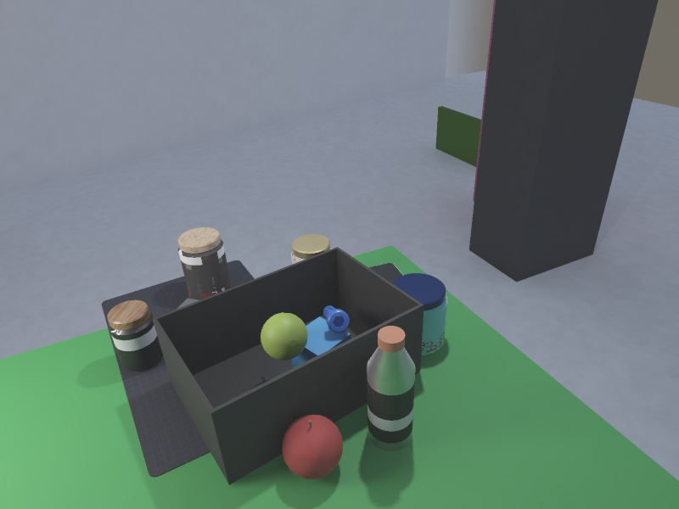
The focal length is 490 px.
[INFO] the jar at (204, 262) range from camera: 83 cm
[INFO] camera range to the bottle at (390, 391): 55 cm
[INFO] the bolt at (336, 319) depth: 69 cm
